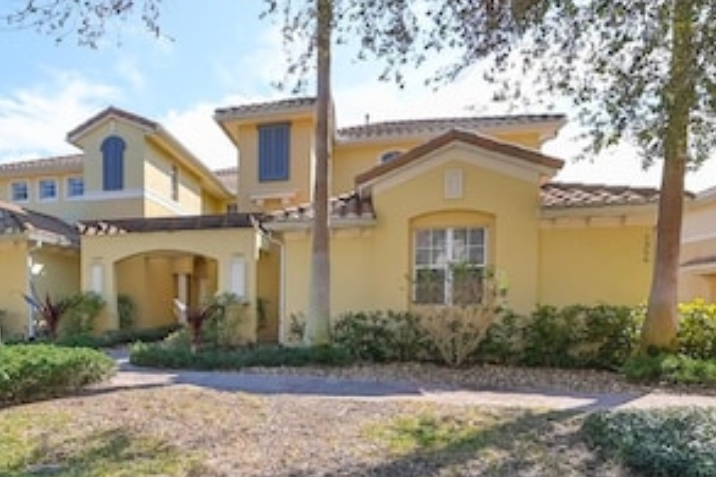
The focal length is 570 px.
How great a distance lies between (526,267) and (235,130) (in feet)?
40.0

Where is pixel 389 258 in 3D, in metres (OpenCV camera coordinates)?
(0.51, 0.57, 13.84)

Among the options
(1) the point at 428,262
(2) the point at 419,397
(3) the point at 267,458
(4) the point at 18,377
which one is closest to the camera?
(3) the point at 267,458

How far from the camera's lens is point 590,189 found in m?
14.8

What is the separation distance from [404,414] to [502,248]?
673 cm

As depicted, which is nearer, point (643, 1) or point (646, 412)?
point (646, 412)

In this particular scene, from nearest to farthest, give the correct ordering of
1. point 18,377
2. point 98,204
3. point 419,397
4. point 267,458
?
point 267,458
point 18,377
point 419,397
point 98,204

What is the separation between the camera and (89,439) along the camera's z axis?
579 centimetres

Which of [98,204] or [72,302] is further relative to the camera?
[98,204]

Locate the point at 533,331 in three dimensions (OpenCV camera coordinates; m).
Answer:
(3.27, 2.00, 12.46)

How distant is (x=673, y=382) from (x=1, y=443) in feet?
35.3

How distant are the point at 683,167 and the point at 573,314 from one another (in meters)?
3.07

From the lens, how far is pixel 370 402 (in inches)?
334

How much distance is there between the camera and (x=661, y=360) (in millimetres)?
11402

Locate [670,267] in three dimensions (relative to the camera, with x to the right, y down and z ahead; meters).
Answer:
(5.41, 0.72, 12.20)

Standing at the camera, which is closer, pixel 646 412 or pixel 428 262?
pixel 646 412

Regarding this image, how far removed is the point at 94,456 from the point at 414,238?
32.0ft

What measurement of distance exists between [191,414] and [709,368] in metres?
8.80

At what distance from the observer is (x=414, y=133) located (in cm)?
2220

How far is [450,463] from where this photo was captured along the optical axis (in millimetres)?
5870

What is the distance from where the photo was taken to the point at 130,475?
477 centimetres

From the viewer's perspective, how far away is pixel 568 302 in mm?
13820

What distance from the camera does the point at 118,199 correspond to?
1975 centimetres
